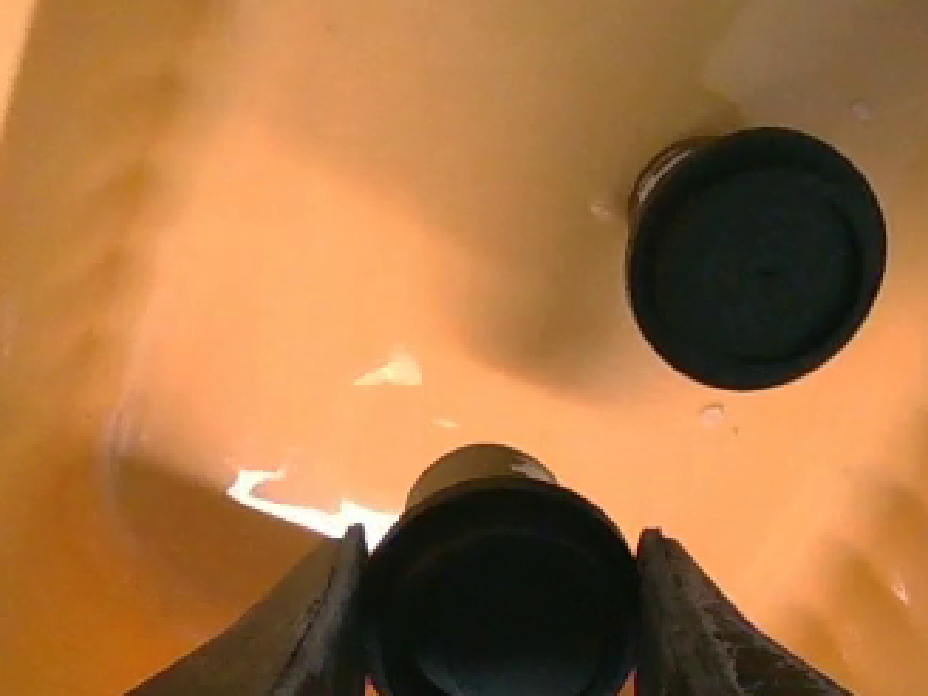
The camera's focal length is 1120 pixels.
* **the pinched black capsule left-right offset (mm; positive means right):** 3
